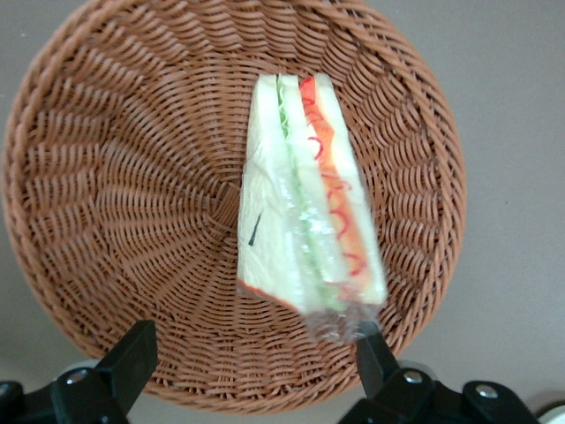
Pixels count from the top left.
Which direction and how far sideways to align the fingertips with the sandwich seen at (305, 203) in centimetres? A rough figure will do. Digits only. Use signs: + is left.
Answer: -2
In the end effector frame, what up/down move lines me up with the sandwich seen at (305, 203) in centimetres? A rough figure will do. Digits only. Positive means down.
Answer: -6
